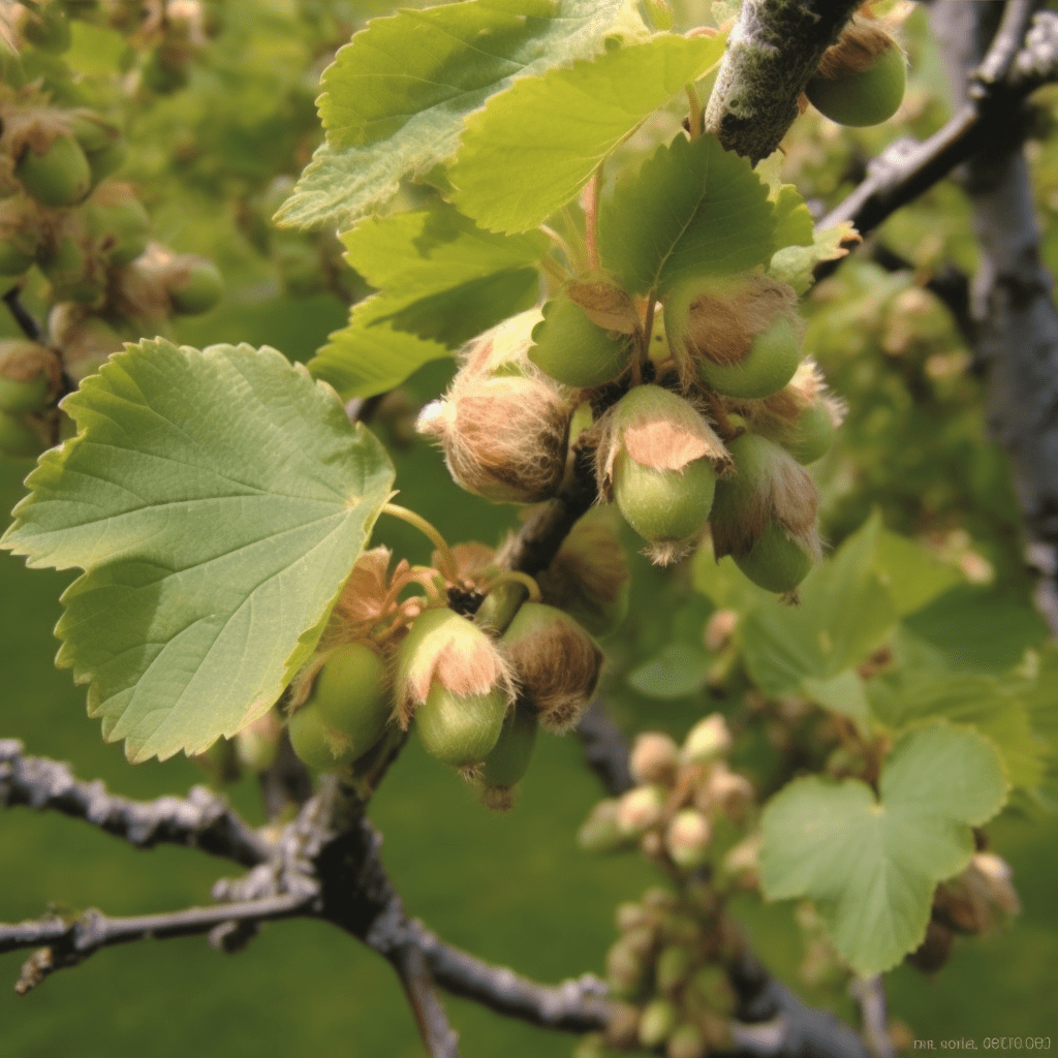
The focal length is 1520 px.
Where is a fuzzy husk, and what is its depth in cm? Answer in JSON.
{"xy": [502, 419], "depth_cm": 21.0}
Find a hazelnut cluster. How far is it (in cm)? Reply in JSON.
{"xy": [654, 415], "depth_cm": 20.3}
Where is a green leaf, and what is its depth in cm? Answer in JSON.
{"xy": [566, 127], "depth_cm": 19.5}
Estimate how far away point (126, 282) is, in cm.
30.8
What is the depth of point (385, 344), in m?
0.245
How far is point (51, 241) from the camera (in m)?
0.291
